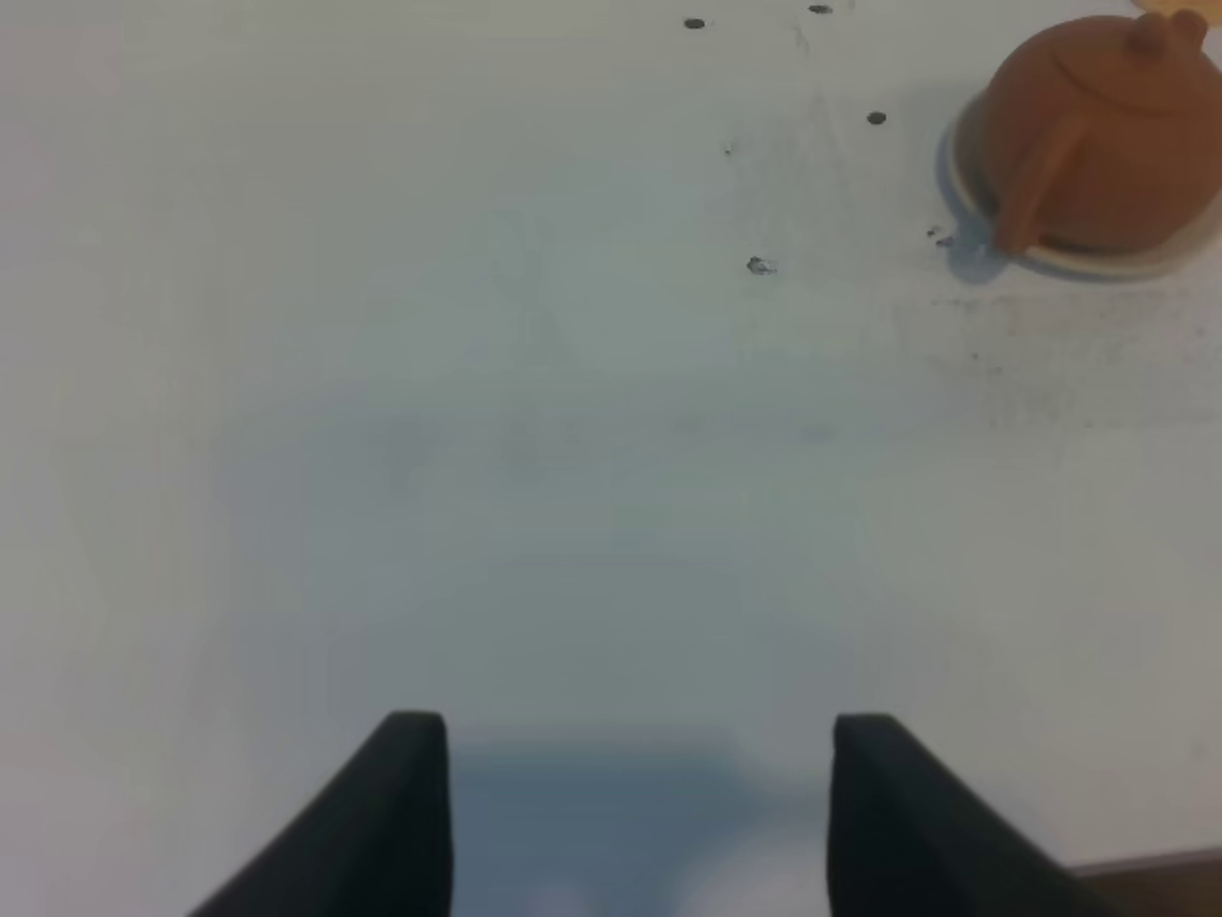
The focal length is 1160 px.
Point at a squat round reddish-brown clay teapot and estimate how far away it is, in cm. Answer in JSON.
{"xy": [1100, 115], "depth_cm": 39.6}
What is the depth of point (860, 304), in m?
0.43
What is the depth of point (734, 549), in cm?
37.2
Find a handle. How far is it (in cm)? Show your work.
Position in the image: (1016, 230)
Opposite edges: (1004, 252), (1068, 115)
Size in the image = √((1068 - 1004)² + (252 - 115)²) = 151 px
Physical size ≈ 5.2 cm
Distance = focal length · physical size / size in the image = 1160 · 5.2 / 151 = 39.9 cm
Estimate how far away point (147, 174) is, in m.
0.46
